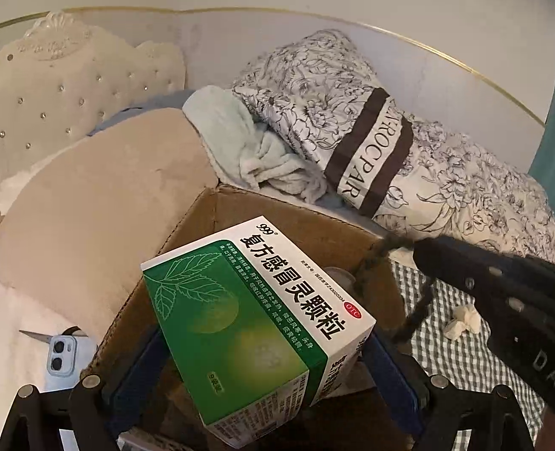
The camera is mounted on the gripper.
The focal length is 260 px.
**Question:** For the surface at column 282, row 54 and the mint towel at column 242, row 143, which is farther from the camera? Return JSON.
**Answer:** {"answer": "surface at column 282, row 54"}

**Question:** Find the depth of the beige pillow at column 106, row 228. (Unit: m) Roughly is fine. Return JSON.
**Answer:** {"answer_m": 0.31}

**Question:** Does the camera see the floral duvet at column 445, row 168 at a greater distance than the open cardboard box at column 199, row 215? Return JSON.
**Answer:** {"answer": true}

